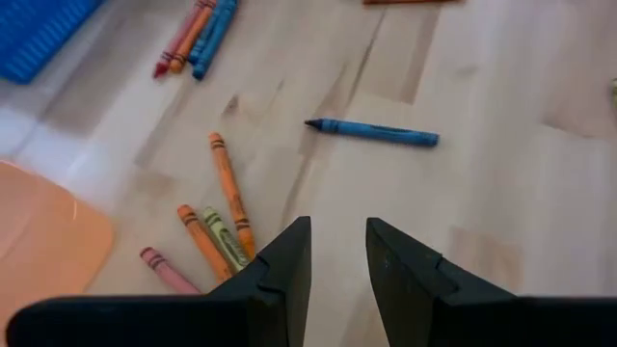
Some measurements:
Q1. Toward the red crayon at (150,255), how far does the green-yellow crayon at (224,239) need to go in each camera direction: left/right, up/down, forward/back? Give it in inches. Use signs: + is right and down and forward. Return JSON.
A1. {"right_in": -1.8, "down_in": 0.4, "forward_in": 0.0}

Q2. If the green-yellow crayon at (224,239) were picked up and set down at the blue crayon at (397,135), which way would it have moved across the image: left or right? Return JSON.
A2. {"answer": "right"}

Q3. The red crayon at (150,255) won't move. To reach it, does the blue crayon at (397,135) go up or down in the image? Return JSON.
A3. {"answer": "down"}

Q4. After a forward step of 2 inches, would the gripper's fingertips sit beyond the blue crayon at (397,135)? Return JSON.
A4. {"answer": false}

